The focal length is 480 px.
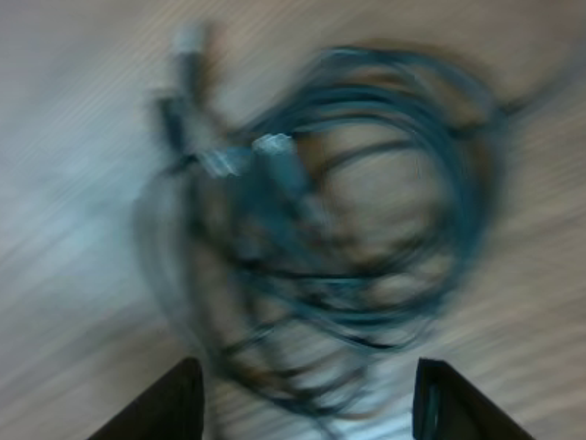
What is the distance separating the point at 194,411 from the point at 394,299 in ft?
0.437

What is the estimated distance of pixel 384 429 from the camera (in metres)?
0.224

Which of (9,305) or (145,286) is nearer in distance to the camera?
(145,286)

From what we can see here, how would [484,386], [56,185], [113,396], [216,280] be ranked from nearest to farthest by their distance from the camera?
[484,386]
[216,280]
[56,185]
[113,396]

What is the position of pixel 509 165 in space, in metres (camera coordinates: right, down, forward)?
(0.083, -0.021, 0.176)

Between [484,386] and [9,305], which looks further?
[9,305]

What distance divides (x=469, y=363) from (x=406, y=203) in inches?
2.92

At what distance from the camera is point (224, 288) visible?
0.784 feet

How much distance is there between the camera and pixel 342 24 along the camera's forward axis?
0.615 feet

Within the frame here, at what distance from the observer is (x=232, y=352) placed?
247 millimetres

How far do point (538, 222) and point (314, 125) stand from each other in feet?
0.320

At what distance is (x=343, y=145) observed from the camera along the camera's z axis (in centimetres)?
19.9

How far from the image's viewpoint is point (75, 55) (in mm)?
240

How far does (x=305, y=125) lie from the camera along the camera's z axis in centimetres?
20.3

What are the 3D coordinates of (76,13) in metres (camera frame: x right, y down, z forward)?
(-0.106, -0.101, 0.234)

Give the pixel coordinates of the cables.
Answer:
[321, 223]

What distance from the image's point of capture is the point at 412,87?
18.3 cm

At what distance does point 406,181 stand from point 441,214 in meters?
0.020
